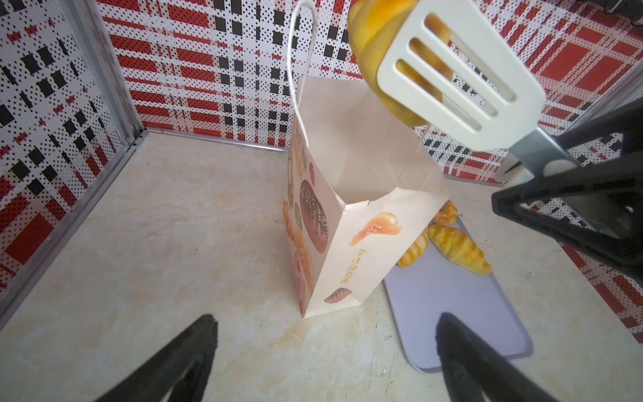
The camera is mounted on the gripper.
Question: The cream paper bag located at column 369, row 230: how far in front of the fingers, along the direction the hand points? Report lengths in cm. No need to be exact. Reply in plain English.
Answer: In the gripper's forward direction, the gap from the tips to the cream paper bag located at column 369, row 230 measures 12 cm.

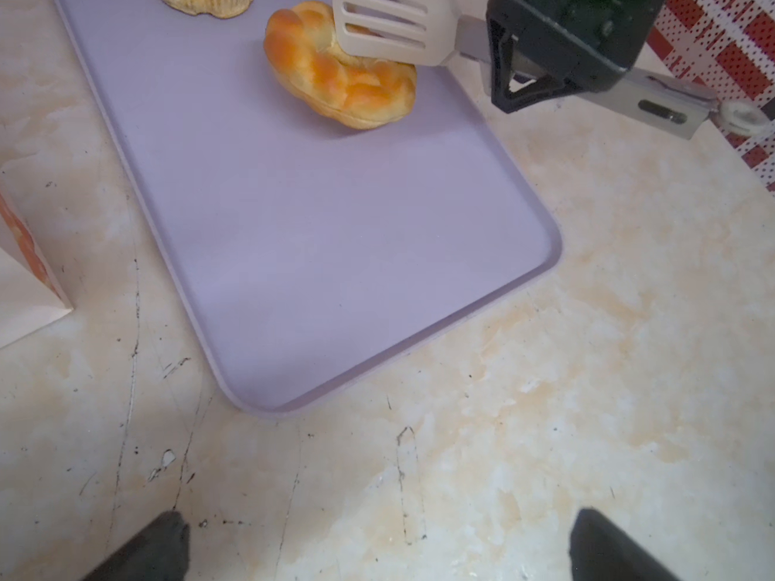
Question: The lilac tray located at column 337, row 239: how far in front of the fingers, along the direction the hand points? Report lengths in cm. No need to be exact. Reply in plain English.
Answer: In the gripper's forward direction, the gap from the tips to the lilac tray located at column 337, row 239 measures 20 cm.

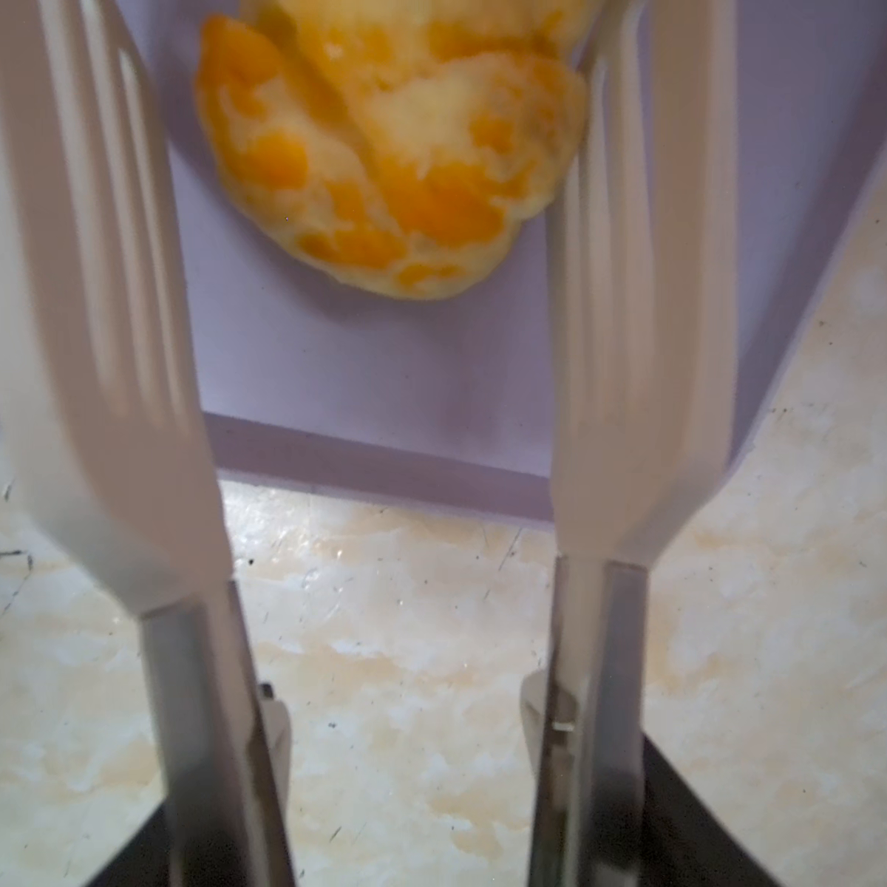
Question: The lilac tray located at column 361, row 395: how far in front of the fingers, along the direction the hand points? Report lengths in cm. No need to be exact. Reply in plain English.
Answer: In the gripper's forward direction, the gap from the tips to the lilac tray located at column 361, row 395 measures 5 cm.

